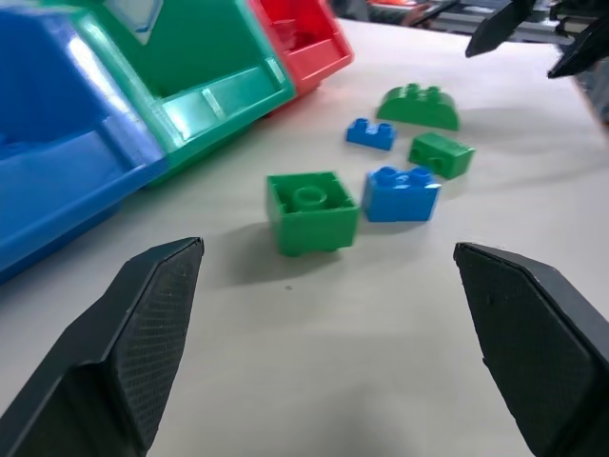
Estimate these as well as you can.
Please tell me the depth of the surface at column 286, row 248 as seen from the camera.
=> 149 mm.
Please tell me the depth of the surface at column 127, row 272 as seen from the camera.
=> 74 mm.
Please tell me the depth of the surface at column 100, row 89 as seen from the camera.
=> 140 mm.
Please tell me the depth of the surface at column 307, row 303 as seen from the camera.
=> 135 mm.
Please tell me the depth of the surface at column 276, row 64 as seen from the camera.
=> 231 mm.
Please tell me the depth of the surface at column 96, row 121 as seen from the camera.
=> 137 mm.
